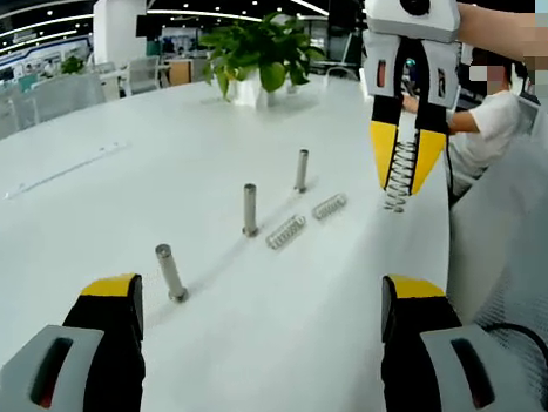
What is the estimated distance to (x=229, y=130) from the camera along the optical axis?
528 millimetres

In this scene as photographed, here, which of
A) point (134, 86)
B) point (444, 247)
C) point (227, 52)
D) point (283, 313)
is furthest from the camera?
point (134, 86)

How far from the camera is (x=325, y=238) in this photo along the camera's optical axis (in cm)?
26.4

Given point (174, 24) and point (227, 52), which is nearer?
point (227, 52)

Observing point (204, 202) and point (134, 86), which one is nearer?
point (204, 202)

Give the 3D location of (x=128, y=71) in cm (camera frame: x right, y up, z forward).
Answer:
(-176.9, 159.5, 230.8)

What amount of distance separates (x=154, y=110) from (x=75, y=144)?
30.0 centimetres

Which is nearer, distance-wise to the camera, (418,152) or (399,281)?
(399,281)

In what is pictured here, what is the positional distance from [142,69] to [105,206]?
3136 mm

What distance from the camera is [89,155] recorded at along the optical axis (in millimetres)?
390

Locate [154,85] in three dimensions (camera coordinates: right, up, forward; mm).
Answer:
(-1584, 1568, 2727)

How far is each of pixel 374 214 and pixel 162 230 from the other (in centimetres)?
25.8

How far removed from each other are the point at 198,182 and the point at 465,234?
0.375m

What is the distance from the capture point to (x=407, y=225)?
28.5 centimetres

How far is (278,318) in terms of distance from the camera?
18.4cm

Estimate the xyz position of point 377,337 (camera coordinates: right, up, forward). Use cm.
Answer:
(8.3, -10.8, 16.8)

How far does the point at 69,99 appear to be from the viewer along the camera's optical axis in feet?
2.275

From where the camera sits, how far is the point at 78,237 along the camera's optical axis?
22.0 cm

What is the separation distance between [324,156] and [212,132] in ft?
0.822

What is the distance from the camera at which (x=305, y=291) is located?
0.681 feet

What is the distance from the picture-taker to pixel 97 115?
0.637 m

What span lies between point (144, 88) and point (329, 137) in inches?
120.40

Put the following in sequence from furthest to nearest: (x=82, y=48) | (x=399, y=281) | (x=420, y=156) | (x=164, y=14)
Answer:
(x=164, y=14), (x=82, y=48), (x=420, y=156), (x=399, y=281)
